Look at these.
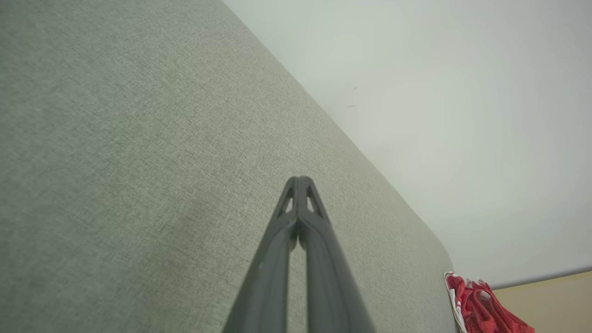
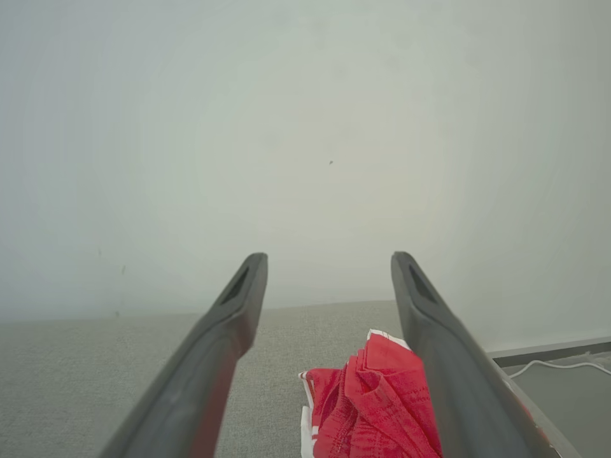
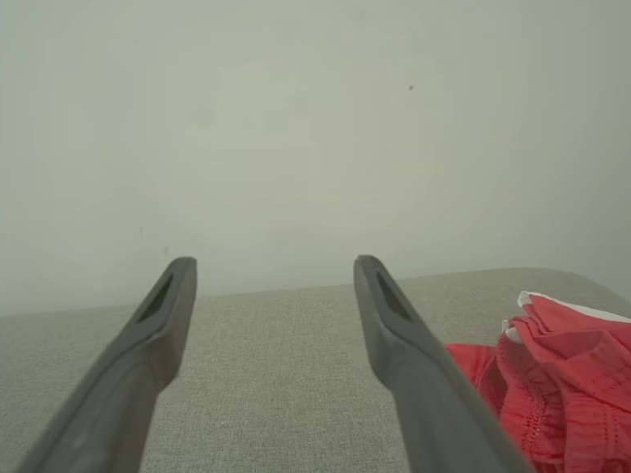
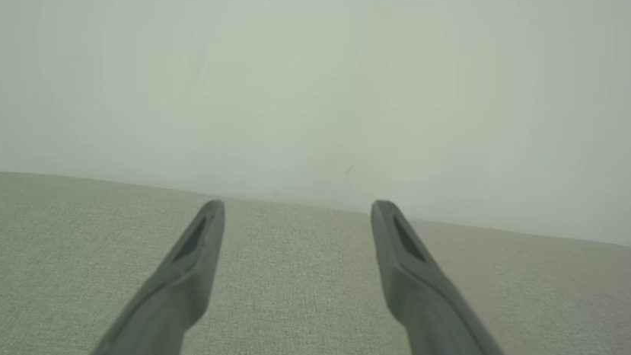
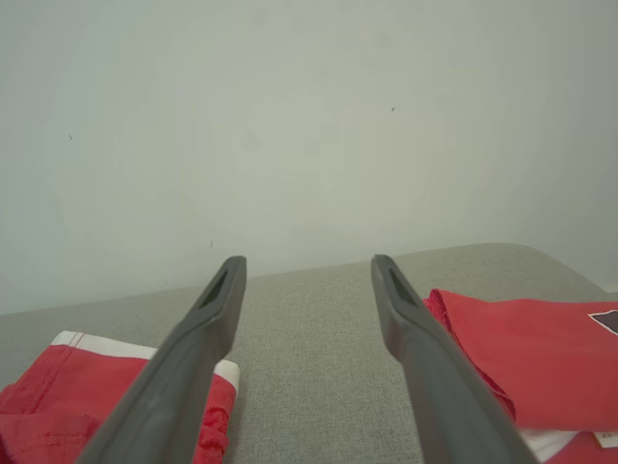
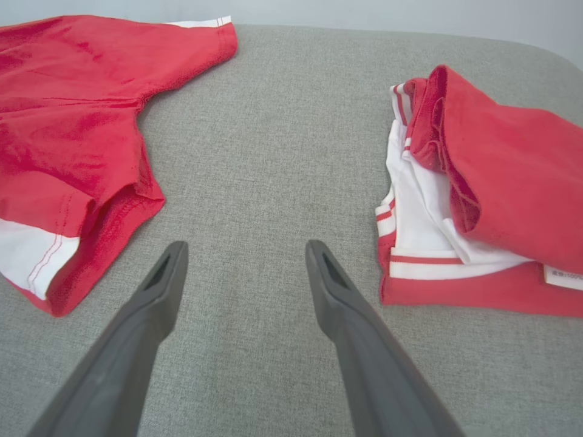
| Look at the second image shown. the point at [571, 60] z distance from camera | 20 inches |
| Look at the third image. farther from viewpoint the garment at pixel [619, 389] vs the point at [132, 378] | the garment at pixel [619, 389] |
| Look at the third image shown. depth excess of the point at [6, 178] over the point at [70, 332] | 6 inches |
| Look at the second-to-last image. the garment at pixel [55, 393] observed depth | 8 inches |
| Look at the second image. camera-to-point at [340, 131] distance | 21 inches |
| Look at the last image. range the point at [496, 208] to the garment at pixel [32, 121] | 11 inches |
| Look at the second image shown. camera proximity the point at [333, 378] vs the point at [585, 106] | the point at [333, 378] |
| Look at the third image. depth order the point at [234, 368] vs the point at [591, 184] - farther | the point at [591, 184] |
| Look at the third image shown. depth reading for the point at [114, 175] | 21 inches |
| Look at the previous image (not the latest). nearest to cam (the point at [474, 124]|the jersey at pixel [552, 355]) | the jersey at pixel [552, 355] |
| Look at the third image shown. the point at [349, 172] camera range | 22 inches |
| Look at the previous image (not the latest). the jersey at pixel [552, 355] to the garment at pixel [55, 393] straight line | 14 inches |
